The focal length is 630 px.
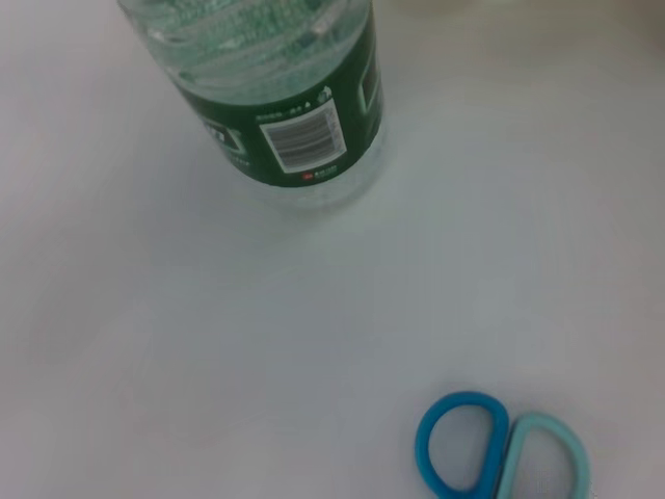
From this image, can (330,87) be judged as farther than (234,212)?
No

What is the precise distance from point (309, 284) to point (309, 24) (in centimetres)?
10.4

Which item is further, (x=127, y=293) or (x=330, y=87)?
(x=127, y=293)

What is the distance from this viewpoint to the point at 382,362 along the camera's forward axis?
21.4cm

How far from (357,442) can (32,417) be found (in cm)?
11.5

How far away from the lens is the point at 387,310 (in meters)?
0.219

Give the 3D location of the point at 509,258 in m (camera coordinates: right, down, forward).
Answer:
(0.059, 0.003, 0.219)

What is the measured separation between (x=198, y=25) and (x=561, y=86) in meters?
0.151

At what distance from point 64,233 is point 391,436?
0.476 feet

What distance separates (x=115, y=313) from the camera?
232 mm

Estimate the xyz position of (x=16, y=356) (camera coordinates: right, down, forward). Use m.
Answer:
(-0.118, 0.038, 0.232)

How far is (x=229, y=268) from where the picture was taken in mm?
232

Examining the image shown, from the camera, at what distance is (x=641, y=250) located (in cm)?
21.5

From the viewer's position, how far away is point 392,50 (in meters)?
0.251

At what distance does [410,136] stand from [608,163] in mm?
71

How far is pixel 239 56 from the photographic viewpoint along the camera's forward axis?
14.5 centimetres

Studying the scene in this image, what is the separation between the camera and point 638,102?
0.758ft

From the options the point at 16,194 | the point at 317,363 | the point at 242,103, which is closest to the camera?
the point at 242,103

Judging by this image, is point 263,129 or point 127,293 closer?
point 263,129

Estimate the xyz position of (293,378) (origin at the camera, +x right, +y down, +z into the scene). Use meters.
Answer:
(-0.016, 0.044, 0.216)

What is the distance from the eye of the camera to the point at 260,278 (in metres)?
0.229

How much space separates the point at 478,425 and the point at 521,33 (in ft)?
0.489

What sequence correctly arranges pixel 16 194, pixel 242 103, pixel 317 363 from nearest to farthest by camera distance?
pixel 242 103
pixel 317 363
pixel 16 194
